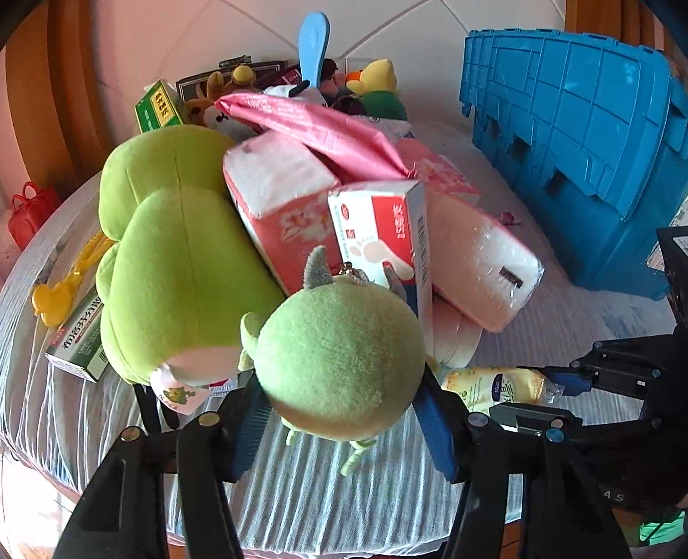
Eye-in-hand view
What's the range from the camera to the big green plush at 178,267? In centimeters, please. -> 12.2 cm
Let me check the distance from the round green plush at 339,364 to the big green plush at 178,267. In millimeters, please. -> 98 mm
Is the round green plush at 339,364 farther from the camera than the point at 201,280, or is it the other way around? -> the point at 201,280
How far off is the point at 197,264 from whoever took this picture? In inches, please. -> 5.0 in
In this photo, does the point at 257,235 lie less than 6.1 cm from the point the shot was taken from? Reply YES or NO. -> NO
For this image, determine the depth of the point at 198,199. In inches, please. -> 5.8 in
